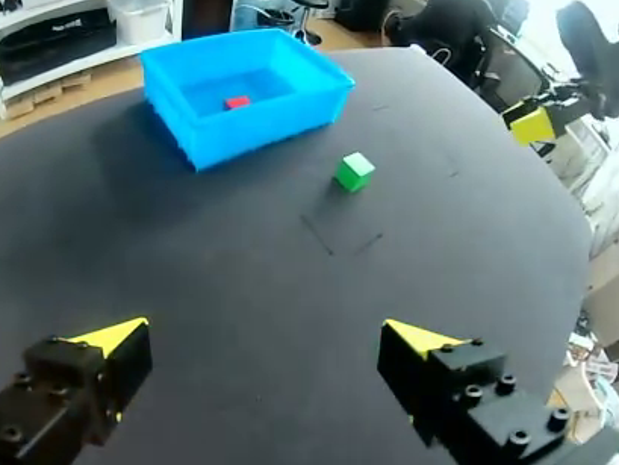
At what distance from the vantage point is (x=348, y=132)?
0.43 m

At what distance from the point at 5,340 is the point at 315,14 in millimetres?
3026

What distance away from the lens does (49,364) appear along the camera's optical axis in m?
0.06

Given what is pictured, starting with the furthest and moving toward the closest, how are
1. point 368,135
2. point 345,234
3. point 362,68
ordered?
1. point 362,68
2. point 368,135
3. point 345,234

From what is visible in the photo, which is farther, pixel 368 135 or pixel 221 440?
pixel 368 135

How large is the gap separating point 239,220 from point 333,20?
9.731ft

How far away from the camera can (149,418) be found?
18.7cm

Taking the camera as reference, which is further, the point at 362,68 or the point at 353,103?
the point at 362,68

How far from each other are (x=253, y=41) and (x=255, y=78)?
0.188ft

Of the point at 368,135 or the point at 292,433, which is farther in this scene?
the point at 368,135

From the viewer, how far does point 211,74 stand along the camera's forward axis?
396 mm

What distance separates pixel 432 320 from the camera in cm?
30.4

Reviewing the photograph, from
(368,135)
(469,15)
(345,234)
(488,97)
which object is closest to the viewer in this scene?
(345,234)

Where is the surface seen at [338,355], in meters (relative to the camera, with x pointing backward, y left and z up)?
(-0.260, -0.027, -0.105)

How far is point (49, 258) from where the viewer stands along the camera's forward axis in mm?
219

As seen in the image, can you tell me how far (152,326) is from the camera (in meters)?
0.23

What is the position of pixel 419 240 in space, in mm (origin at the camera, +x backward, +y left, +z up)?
(-357, -129, -10)

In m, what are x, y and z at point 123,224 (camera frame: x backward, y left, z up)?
(-0.262, 0.173, 0.005)

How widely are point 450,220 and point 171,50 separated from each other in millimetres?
419

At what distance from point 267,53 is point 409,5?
2.70 m

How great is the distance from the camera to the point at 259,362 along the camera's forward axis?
0.781ft

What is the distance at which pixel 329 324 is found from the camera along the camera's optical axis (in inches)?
10.75

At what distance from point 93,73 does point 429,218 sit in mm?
1881
